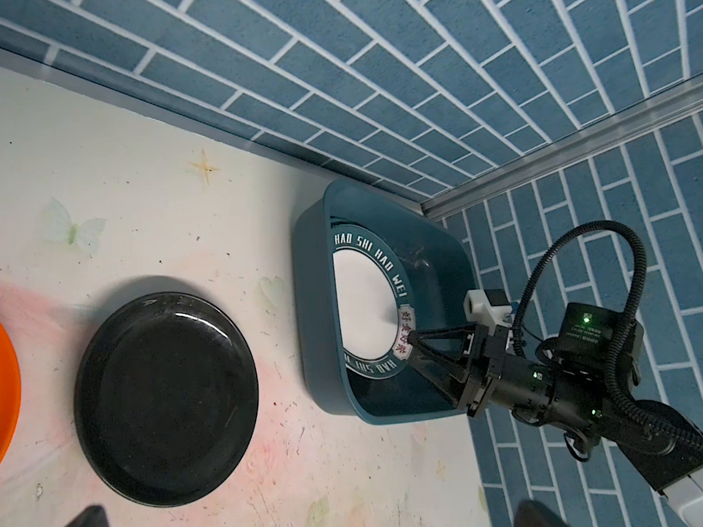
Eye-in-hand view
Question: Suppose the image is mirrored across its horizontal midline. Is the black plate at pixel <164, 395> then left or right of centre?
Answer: Left

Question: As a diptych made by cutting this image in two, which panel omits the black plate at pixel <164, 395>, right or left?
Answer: Right

